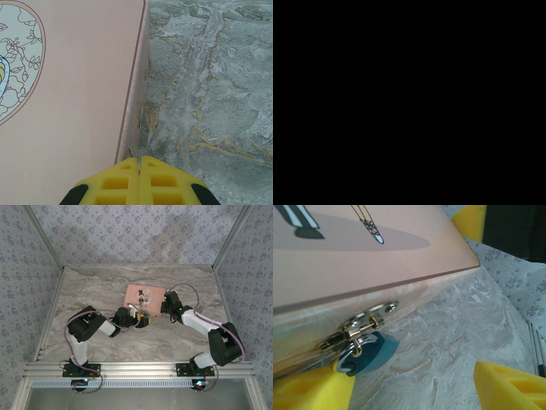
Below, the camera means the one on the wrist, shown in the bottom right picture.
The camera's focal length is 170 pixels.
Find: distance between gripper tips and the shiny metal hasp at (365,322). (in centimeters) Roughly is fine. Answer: 5 cm
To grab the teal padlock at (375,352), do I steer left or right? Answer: left
